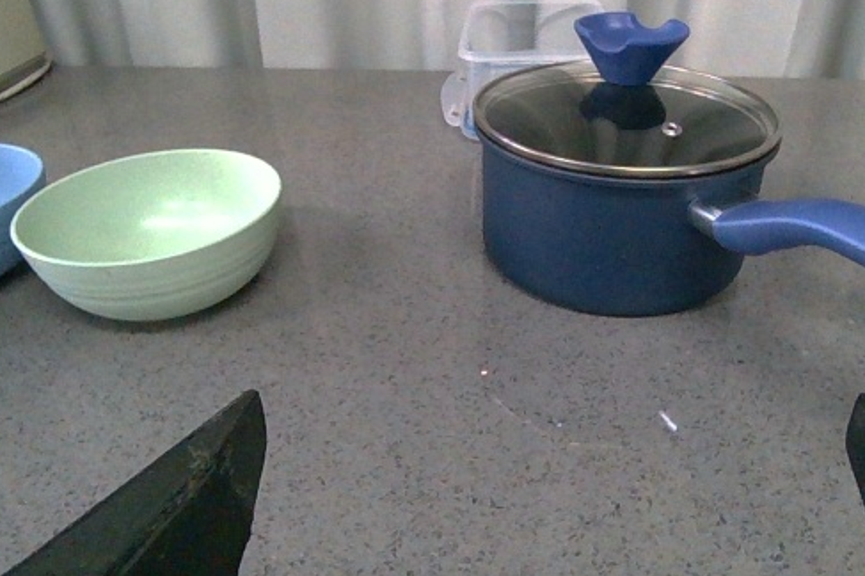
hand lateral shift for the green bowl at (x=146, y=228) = 0.22 meters left
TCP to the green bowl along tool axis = 0.31 meters
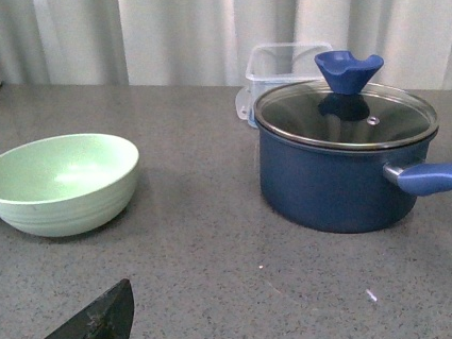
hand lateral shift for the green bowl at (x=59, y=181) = 0.22 meters left
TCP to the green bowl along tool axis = 0.31 meters
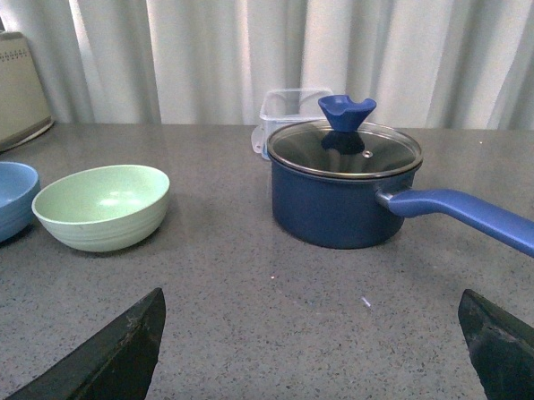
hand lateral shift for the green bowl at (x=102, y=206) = 0.22 meters left
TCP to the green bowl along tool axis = 0.31 meters
